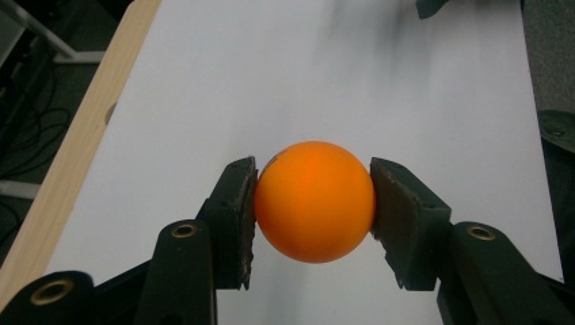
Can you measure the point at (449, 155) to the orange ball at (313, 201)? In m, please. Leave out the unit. 0.261
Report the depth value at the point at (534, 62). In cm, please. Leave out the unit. 102.5
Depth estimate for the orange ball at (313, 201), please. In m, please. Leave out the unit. 0.075
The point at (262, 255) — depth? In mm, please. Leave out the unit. 293
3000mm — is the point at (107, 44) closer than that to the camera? Yes
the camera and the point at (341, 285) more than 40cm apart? No
